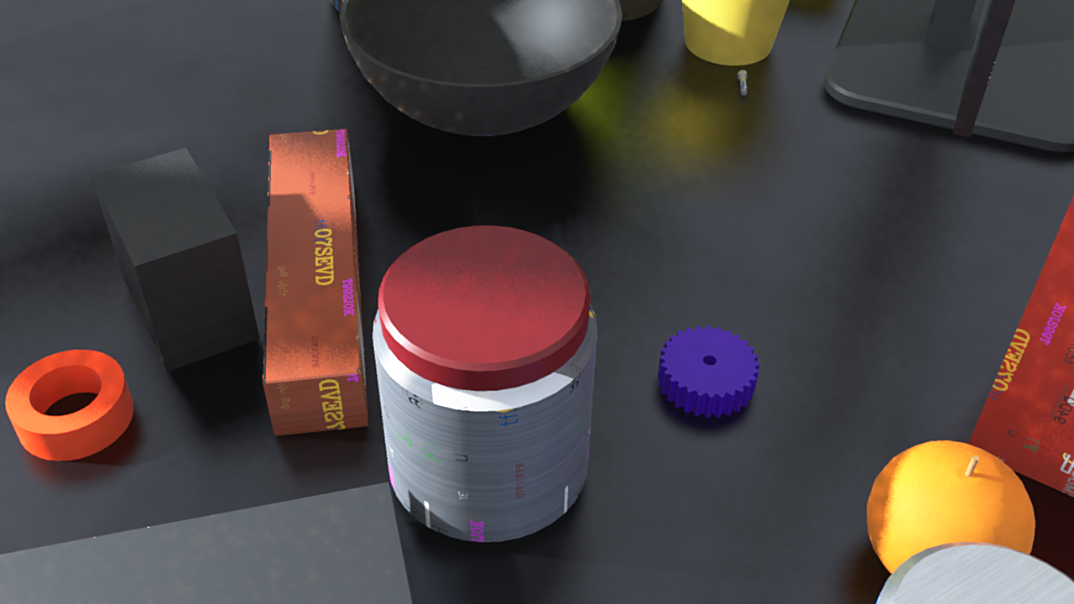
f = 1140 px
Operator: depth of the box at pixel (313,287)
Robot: It's about 552mm away.
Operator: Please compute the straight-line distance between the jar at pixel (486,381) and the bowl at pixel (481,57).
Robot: ~394mm
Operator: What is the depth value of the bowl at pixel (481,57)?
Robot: It's roughly 764mm from the lens.
